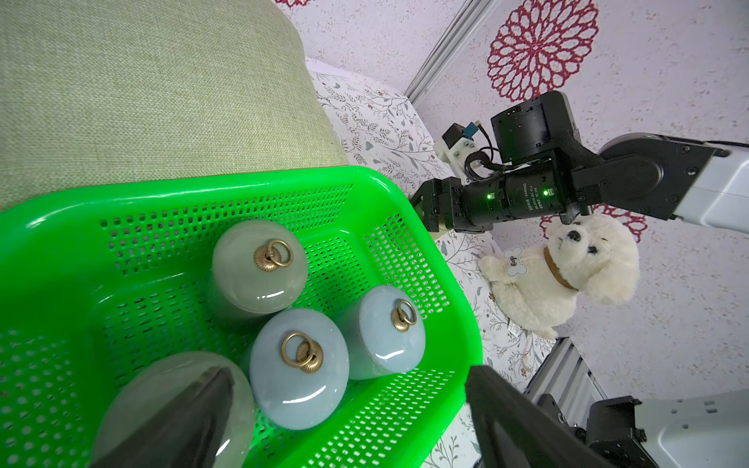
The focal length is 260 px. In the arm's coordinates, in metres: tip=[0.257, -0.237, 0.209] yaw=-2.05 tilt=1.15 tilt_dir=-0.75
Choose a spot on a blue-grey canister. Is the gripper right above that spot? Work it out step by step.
Blue-grey canister: pixel (299, 393)
Where the gripper would land: (271, 400)
Error right in the image ≈ 0.017 m
Error up in the image ≈ 0.004 m
Image right, in the arm's axes = (cos(yaw), sin(yaw)) = (cos(-2.05), sin(-2.05)) = (-0.461, -0.887)
Image up, in the arm's axes = (-sin(yaw), cos(yaw)) = (0.887, -0.461)
Move = error right · image right + error up · image up = 0.017 · (-0.461, -0.887) + 0.004 · (0.887, -0.461) = (-0.004, -0.017) m
Goal = tip + move = (0.257, -0.237) + (-0.004, -0.017) = (0.253, -0.254) m
Length of the move = √((-0.004)² + (-0.017)²) = 0.017 m
Lined up (within 0.02 m)? 0.017 < 0.02, so yes
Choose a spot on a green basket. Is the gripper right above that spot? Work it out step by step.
Green basket: pixel (243, 180)
Where the gripper would land: (271, 400)
Error right in the image ≈ -0.056 m
Error up in the image ≈ 0.156 m
Image right, in the arm's axes = (cos(yaw), sin(yaw)) = (cos(-2.05), sin(-2.05)) = (-0.461, -0.887)
Image up, in the arm's axes = (-sin(yaw), cos(yaw)) = (0.887, -0.461)
Move = error right · image right + error up · image up = -0.056 · (-0.461, -0.887) + 0.156 · (0.887, -0.461) = (0.164, -0.022) m
Goal = tip + move = (0.257, -0.237) + (0.164, -0.022) = (0.421, -0.259) m
Length of the move = √(0.164² + (-0.022)²) = 0.165 m
Lined up (within 0.02 m)? 0.165 ≥ 0.02, so no
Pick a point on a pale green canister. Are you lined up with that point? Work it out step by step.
Pale green canister: pixel (134, 389)
Where the gripper would land: (271, 400)
Error right in the image ≈ -0.077 m
Error up in the image ≈ 0.002 m
Image right, in the arm's axes = (cos(yaw), sin(yaw)) = (cos(-2.05), sin(-2.05)) = (-0.461, -0.887)
Image up, in the arm's axes = (-sin(yaw), cos(yaw)) = (0.887, -0.461)
Move = error right · image right + error up · image up = -0.077 · (-0.461, -0.887) + 0.002 · (0.887, -0.461) = (0.037, 0.067) m
Goal = tip + move = (0.257, -0.237) + (0.037, 0.067) = (0.294, -0.170) m
Length of the move = √(0.037² + 0.067²) = 0.077 m
Lined up (within 0.02 m)? 0.077 ≥ 0.02, so no
